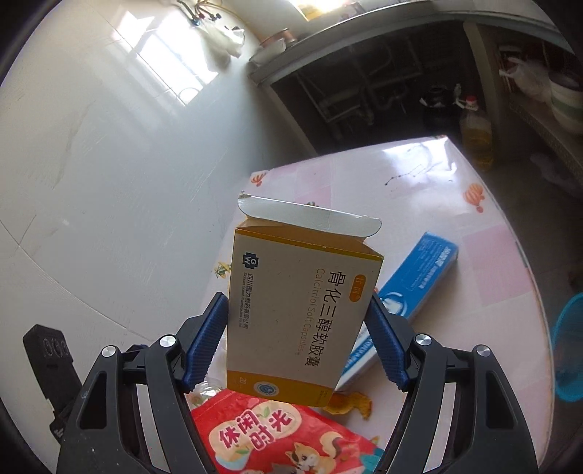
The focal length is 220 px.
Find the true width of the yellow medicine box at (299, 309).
My estimate is 2.6 in.
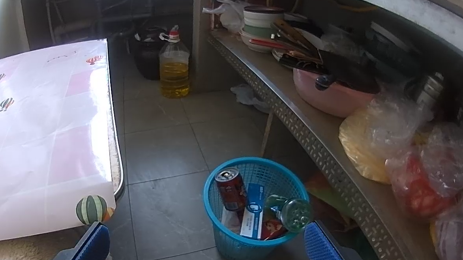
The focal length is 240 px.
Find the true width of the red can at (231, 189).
My estimate is 2.4 in.
